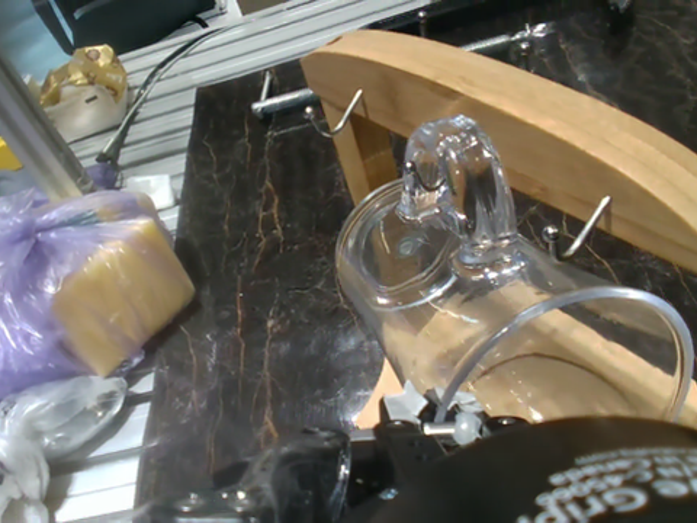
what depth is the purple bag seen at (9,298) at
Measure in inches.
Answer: 17.0 inches from the camera.
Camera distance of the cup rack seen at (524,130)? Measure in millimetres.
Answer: It's 215 millimetres away.
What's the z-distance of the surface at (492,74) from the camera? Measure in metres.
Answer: That's 0.233 metres.
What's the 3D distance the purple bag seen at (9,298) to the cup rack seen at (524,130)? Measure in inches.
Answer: It comes to 14.3 inches.
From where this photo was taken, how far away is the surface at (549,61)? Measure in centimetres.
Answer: It's 62.9 centimetres away.
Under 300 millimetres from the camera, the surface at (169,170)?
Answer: no
